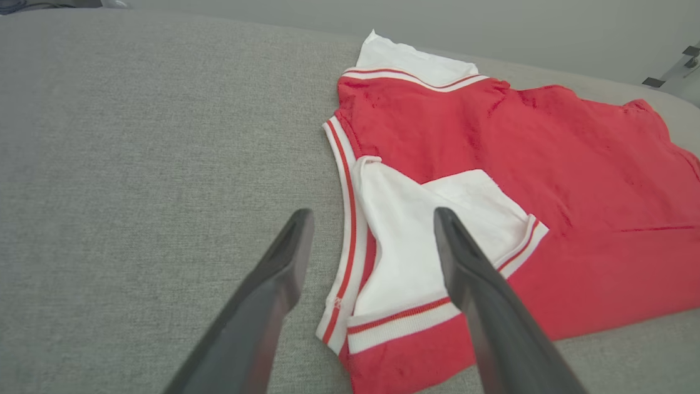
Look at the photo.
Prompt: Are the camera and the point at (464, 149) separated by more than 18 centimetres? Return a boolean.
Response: True

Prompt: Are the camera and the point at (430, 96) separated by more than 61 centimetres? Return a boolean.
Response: False

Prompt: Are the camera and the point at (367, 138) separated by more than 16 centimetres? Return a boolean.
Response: True

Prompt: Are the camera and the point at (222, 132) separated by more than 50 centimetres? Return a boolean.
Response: False

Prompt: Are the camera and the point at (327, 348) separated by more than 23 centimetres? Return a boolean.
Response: False

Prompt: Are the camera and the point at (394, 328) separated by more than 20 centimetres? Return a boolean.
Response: False

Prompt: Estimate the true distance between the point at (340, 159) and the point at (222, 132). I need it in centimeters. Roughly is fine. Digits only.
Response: 9

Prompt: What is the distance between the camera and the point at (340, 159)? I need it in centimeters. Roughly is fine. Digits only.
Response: 23

